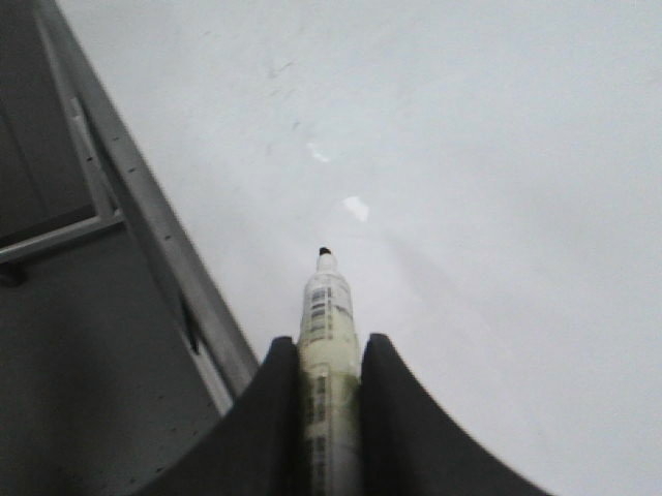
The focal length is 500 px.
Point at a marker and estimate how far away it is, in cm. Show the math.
Position in the image: (329, 359)
Edges: (301, 372), (359, 370)
Apparent size = sqrt((359 - 301)**2 + (372 - 370)**2) = 58 px
Actual size ~ 1.2 cm
Distance = focal length * actual size / apparent size = 500 * 1.2 / 58 = 10.3 cm
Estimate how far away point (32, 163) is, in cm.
111.9
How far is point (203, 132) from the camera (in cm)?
32.3
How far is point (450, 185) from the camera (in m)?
0.234
